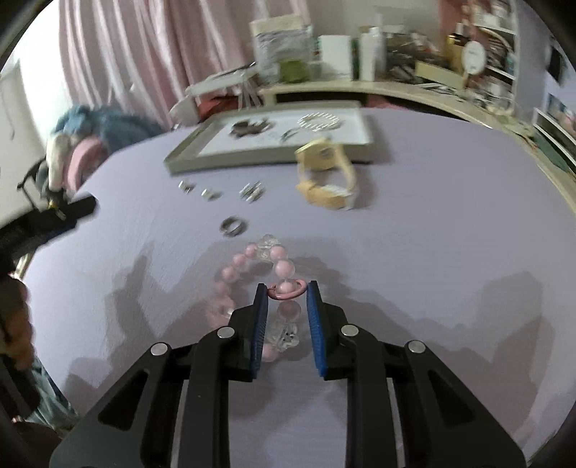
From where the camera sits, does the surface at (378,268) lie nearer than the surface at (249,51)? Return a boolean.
True
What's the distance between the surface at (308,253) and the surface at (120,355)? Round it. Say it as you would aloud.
Nineteen centimetres
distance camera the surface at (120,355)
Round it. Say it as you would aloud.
Thirteen centimetres
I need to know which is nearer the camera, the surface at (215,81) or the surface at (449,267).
The surface at (449,267)
